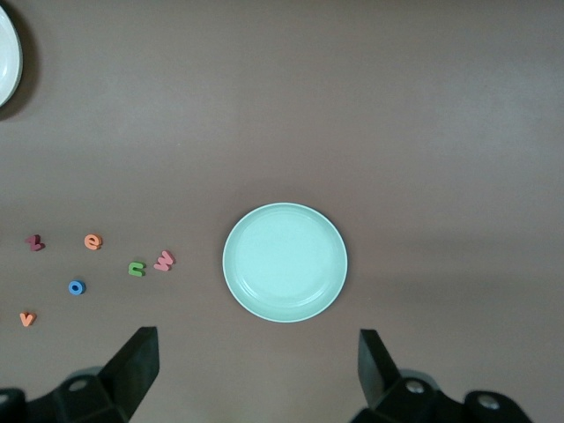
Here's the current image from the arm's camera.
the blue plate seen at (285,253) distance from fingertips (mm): 398
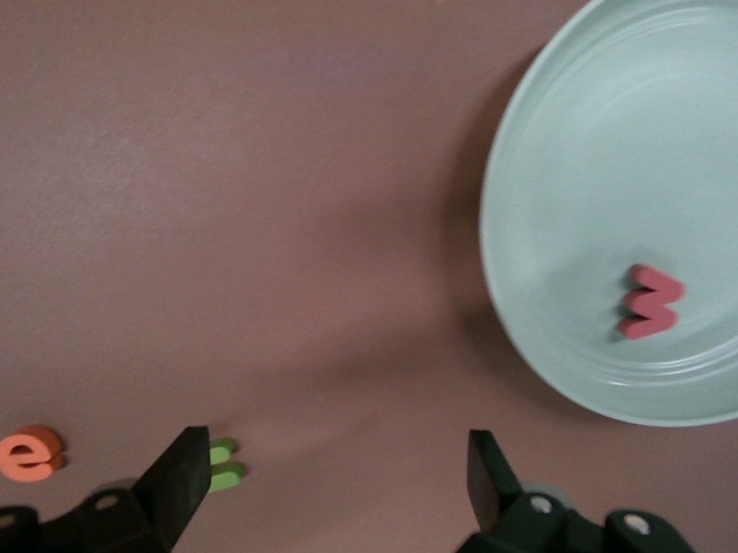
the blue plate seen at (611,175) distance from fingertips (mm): 164
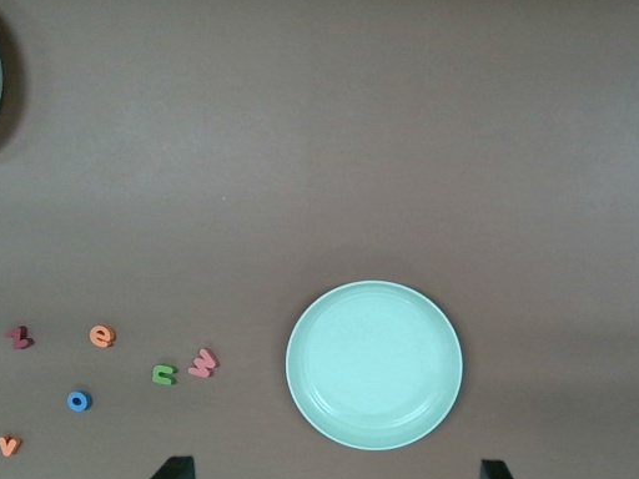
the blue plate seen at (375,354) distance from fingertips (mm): 399
